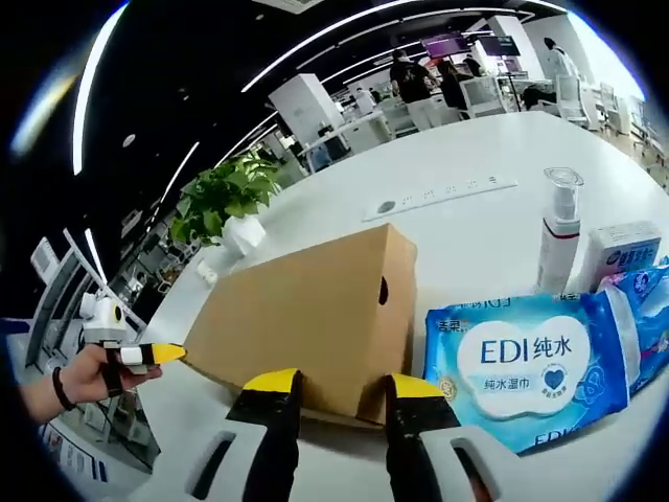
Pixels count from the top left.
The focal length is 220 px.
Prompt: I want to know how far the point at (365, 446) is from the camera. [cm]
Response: 14.5 centimeters

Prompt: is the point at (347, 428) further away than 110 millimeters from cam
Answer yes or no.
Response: yes

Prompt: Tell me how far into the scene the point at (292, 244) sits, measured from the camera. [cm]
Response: 51.5 centimeters

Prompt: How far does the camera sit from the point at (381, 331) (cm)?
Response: 12.2 centimeters

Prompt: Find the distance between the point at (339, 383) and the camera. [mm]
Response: 104 millimeters

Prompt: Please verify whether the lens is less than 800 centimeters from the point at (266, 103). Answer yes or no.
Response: yes

